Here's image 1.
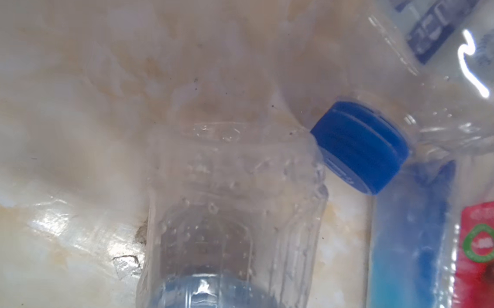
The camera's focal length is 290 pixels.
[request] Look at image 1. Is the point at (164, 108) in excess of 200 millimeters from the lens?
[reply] No
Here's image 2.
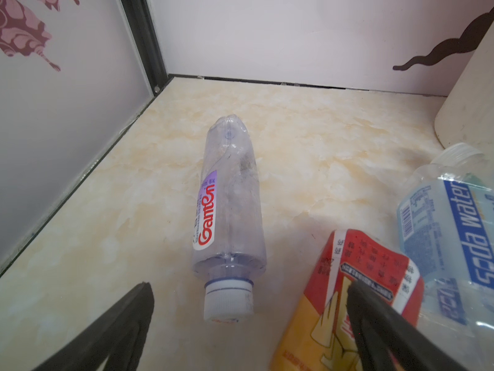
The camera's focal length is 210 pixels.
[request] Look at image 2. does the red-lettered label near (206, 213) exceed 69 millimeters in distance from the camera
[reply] Yes
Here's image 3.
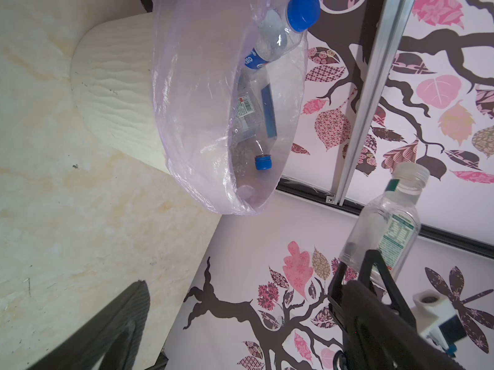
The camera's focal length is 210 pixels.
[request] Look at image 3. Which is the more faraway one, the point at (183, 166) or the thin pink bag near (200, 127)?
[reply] The point at (183, 166)
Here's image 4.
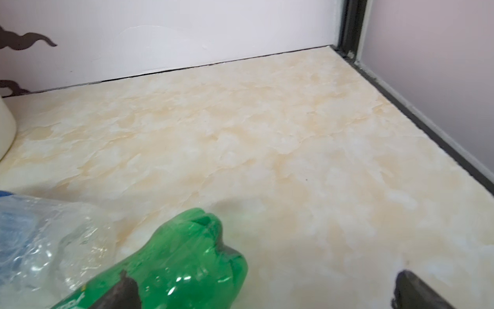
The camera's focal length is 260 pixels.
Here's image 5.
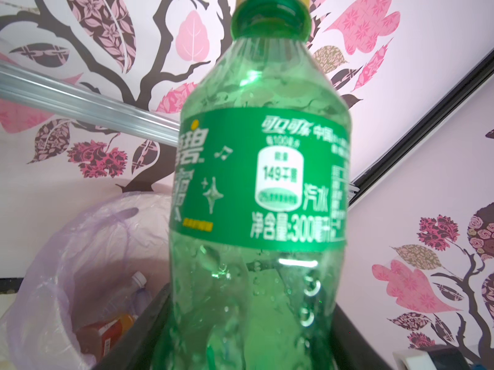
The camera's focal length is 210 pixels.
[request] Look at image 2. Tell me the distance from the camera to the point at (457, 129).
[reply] Roughly 245 millimeters
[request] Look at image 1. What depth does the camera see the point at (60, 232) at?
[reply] Roughly 121 millimeters
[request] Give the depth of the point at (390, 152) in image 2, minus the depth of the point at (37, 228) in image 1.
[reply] 146 millimeters
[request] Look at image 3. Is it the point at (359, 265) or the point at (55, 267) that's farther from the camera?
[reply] The point at (55, 267)
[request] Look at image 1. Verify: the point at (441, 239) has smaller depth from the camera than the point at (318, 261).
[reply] Yes
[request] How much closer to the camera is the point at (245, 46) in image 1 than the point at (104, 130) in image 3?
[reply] 179 millimeters
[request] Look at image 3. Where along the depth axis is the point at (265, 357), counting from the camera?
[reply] Roughly 704 millimeters
